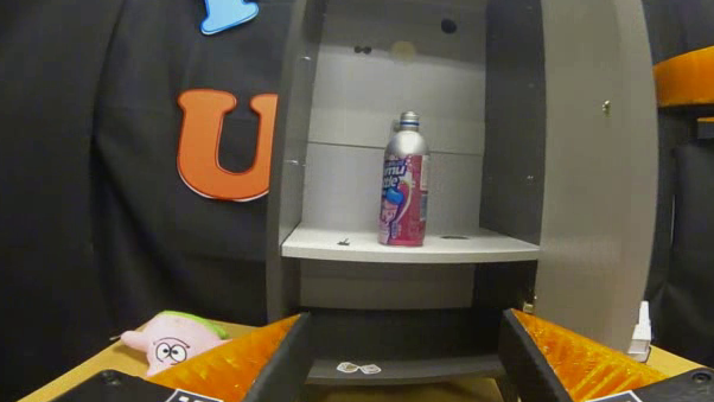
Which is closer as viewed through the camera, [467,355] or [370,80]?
[467,355]

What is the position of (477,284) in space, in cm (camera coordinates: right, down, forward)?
(22.7, 18.9, 69.9)

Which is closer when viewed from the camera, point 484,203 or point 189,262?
point 484,203

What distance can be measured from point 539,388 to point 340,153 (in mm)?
654

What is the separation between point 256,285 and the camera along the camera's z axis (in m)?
0.894

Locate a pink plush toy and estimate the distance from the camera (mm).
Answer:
(174, 339), 555 mm

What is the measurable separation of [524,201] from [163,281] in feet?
2.887

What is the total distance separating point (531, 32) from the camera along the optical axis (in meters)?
0.489

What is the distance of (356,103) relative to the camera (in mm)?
713

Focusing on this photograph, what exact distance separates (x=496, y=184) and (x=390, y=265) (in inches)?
10.24

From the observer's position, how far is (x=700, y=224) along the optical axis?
833 millimetres

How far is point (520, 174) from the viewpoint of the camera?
0.559 meters

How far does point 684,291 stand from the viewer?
2.781 ft

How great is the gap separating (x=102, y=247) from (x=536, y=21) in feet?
3.734

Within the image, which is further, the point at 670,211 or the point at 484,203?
the point at 670,211

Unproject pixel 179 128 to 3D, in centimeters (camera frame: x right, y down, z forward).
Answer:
(-45.1, -18.7, 86.6)

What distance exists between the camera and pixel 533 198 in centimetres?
51.2

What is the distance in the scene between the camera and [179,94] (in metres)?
0.867

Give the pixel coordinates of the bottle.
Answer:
(402, 182)

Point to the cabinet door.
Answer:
[590,112]
